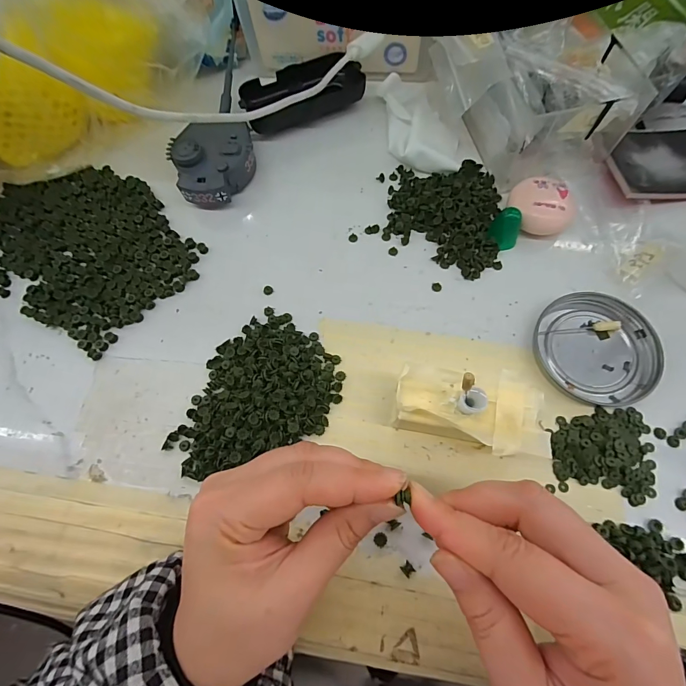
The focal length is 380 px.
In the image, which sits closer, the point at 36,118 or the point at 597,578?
the point at 597,578

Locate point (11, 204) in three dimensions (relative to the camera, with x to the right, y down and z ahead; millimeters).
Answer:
(-286, -119, 328)

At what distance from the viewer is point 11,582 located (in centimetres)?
22.6

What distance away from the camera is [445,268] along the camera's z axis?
0.292 m

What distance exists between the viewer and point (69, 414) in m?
0.265

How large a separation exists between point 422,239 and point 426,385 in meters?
0.133

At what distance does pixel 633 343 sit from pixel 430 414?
0.160m

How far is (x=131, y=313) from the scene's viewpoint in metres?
0.287

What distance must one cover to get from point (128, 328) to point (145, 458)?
9.9cm

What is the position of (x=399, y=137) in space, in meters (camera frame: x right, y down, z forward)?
(0.049, -0.177, 0.326)

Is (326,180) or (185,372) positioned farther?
(326,180)

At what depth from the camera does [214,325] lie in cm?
28.1

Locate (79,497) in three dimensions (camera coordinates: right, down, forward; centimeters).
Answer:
(-16.9, 9.9, 24.2)

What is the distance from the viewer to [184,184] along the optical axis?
11.95 inches

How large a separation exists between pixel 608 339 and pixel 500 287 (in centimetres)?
8.0

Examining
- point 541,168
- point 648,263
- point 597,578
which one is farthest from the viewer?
point 541,168

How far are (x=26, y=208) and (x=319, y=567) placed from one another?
37.2cm

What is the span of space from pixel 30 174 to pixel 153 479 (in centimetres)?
29.4

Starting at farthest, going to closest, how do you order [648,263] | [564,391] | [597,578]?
[648,263] → [564,391] → [597,578]

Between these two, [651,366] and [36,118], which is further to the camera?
[36,118]

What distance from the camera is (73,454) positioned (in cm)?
25.6

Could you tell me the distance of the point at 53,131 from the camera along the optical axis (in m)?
0.327

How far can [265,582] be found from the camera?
152 millimetres
